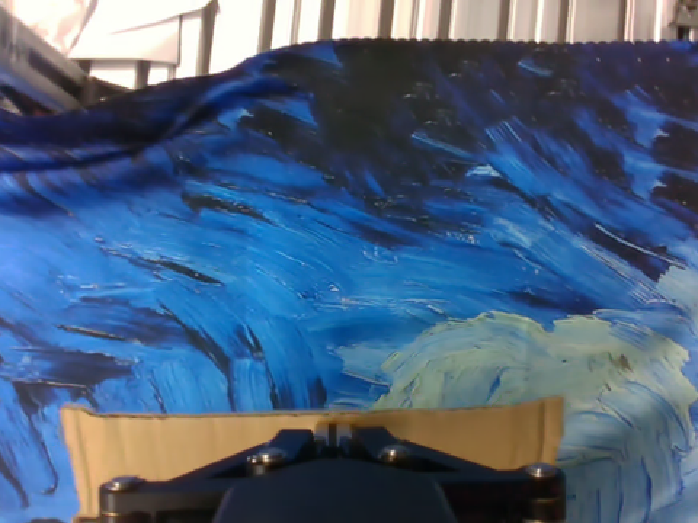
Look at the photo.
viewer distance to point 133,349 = 42.8 cm
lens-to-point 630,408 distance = 42.4 cm
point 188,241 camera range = 43.2 cm
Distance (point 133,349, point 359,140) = 20.2 cm
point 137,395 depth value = 42.6 cm
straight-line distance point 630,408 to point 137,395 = 31.7 cm
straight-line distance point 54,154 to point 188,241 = 10.0 cm
